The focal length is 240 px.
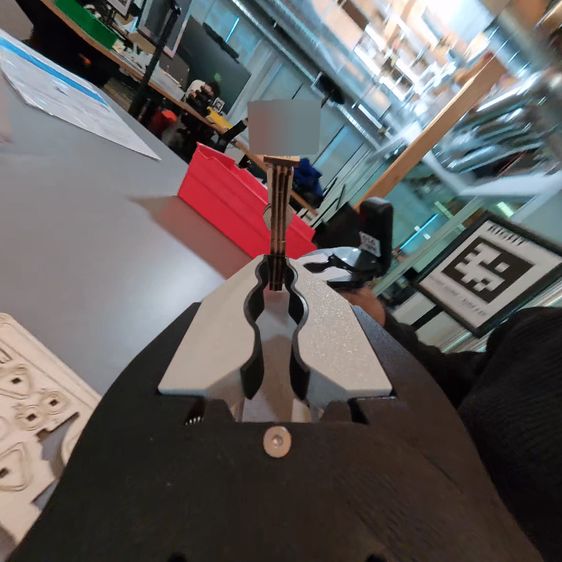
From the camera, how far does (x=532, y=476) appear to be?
0.190m

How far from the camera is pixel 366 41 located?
359.8 cm

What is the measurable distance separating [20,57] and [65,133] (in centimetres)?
25.6

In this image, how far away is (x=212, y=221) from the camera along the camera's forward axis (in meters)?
0.459

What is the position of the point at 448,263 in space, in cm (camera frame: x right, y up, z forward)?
(53.8, 5.5, 75.5)

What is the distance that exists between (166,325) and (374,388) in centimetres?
19.8

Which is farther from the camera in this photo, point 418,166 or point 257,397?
point 418,166

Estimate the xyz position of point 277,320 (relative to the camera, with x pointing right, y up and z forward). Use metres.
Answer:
(-0.005, -0.061, 0.359)

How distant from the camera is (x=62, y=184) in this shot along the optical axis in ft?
0.846

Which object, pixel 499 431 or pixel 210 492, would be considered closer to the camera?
pixel 210 492

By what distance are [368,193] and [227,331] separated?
298.1 centimetres

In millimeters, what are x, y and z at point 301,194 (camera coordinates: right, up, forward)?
(148, 629, 1720)

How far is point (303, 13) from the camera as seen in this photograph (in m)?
3.751

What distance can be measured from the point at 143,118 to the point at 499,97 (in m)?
3.543

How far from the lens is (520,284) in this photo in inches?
25.44

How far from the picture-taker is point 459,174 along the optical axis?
3727 millimetres

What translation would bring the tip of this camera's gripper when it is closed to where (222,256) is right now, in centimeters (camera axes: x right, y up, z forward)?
(-9.9, 2.7, 24.1)

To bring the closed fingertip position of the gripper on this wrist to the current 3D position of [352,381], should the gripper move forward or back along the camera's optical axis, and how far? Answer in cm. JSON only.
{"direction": "back", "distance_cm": 8.6}

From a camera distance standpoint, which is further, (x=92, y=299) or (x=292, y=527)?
(x=92, y=299)

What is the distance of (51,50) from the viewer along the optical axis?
1.683 m

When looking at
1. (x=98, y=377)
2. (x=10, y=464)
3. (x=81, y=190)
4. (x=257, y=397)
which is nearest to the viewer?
(x=10, y=464)

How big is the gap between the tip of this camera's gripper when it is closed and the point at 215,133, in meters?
4.380

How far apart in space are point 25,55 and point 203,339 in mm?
744

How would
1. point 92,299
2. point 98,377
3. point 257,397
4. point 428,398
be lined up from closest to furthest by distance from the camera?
point 428,398, point 98,377, point 92,299, point 257,397

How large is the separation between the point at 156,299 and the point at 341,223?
2.583 meters

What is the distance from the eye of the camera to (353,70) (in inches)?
166.84

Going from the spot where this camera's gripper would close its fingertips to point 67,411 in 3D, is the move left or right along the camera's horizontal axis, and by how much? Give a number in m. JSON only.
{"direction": "left", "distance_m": 0.114}
